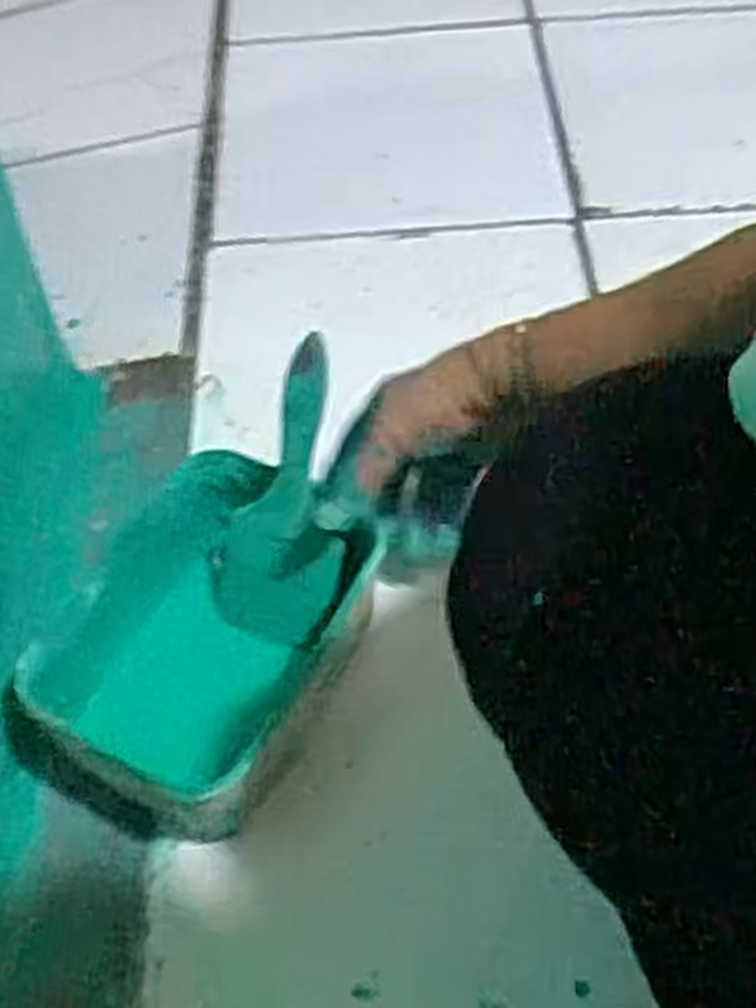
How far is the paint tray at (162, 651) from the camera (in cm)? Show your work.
Edges: (271, 466), (69, 791)
True size across the line of sight ≈ 22.9 cm
Size in pixels = √((271 - 69)² + (791 - 466)²) = 383 px
Focal length ≈ 1110 px
Depth = focal length · true size / size in pixels = 1110 · 22.9 / 383 = 66.4 cm
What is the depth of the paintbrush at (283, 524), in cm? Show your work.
Edges: (327, 353), (222, 617)
True size across the line of sight ≈ 16.7 cm
Size in pixels = √((327 - 222)² + (617 - 353)²) = 284 px
Depth = focal length · true size / size in pixels = 1110 · 16.7 / 284 = 65.3 cm
